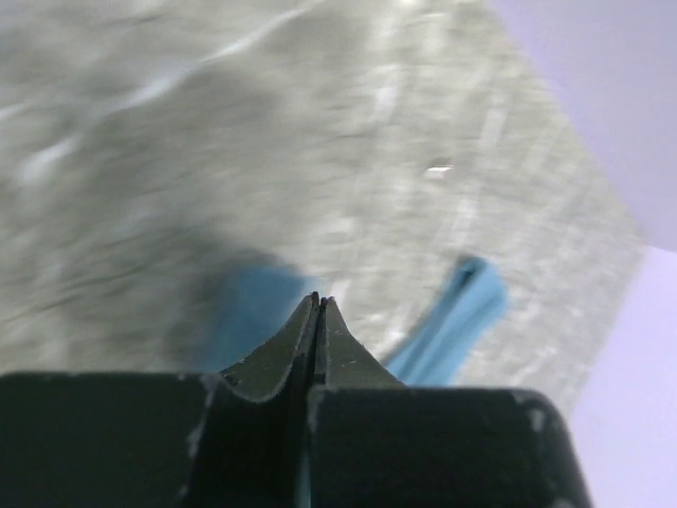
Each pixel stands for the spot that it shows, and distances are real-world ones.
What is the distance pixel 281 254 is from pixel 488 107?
16.1 centimetres

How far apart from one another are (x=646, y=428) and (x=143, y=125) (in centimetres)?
79.8

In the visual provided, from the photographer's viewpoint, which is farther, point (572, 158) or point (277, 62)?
point (572, 158)

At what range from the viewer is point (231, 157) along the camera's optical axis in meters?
0.157

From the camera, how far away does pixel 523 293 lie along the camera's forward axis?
384 millimetres

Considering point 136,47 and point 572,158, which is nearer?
point 136,47

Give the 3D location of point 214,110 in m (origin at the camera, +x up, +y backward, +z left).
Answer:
(0.052, -0.147, 0.044)

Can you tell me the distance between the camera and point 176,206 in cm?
15.0

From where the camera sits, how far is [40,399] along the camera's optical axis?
0.033 meters

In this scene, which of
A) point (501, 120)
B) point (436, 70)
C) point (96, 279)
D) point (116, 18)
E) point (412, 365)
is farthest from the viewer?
point (412, 365)

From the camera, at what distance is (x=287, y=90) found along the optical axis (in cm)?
16.3

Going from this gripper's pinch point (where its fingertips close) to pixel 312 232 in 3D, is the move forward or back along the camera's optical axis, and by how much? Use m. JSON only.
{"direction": "forward", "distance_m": 0.046}

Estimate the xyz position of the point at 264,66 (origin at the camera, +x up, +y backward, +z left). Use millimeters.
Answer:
(71, -154, 27)

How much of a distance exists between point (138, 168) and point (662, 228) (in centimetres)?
64.1

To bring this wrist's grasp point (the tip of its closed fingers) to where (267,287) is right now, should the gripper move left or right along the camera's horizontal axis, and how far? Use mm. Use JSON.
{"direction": "left", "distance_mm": 26}

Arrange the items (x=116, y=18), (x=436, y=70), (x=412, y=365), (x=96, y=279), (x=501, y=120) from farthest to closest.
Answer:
(x=412, y=365)
(x=501, y=120)
(x=436, y=70)
(x=96, y=279)
(x=116, y=18)

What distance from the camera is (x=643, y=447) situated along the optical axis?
631mm

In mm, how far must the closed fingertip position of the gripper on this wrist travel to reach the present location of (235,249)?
47

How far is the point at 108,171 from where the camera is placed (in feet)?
0.434

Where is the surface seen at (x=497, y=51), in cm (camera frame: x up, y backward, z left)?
(12.1, -24.1, -9.4)

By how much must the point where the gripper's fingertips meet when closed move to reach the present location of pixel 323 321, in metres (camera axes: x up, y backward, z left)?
(-0.001, 0.031, -0.002)

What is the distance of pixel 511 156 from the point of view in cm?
28.8

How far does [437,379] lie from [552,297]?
20.4 centimetres

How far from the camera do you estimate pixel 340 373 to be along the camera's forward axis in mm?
82

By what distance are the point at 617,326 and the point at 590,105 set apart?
0.537 m

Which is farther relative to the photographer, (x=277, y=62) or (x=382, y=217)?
(x=382, y=217)

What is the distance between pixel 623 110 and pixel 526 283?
160 mm
